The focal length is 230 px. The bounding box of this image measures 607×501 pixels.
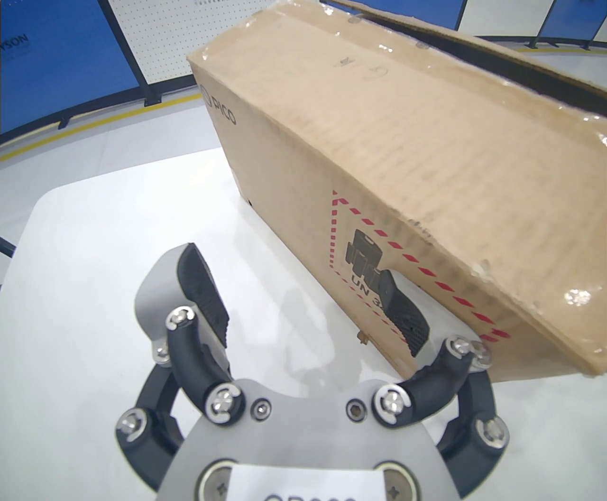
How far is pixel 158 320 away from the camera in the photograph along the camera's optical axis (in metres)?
0.084

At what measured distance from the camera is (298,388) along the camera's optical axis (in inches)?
7.90

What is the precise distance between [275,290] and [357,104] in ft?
0.625

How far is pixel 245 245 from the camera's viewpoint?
281 mm

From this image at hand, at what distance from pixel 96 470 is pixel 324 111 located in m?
0.324

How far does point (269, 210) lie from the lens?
0.778 ft

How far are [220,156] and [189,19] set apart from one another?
1962mm

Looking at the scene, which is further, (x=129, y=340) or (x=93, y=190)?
(x=93, y=190)

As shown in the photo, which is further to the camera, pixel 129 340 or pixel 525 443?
pixel 129 340

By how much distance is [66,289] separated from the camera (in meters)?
0.256

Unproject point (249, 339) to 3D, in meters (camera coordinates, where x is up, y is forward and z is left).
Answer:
(-0.088, 0.223, 0.060)

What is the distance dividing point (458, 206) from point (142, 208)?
38.0 cm

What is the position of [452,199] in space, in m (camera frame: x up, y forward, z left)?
(0.020, 0.085, -0.054)

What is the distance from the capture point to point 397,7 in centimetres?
183.0

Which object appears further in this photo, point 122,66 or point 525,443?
point 122,66

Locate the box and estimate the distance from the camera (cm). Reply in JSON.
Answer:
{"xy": [402, 155], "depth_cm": 9.4}

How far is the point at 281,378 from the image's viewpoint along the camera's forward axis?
20.5 cm

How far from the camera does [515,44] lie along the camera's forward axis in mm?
2390
